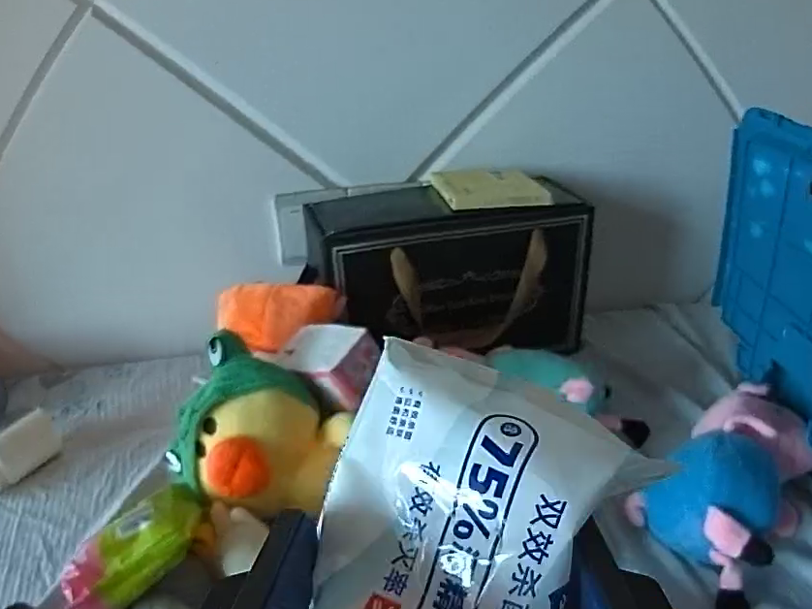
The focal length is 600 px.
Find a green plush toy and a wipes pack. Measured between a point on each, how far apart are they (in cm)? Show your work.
Green plush toy: at (256, 441), depth ≈ 39.5 cm
Wipes pack: at (466, 476), depth ≈ 11.1 cm
Gap across the image ≈ 13.3 cm
Depth gap = 39.5 - 11.1 = 28.4 cm
Total distance = sqrt(gap across the image^2 + depth gap^2) = sqrt(13.3^2 + 28.4^2) = 31.4 cm
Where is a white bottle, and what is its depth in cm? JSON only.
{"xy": [30, 441], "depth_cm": 50.2}
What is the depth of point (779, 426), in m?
0.432
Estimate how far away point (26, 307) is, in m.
0.641
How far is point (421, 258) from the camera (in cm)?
55.0
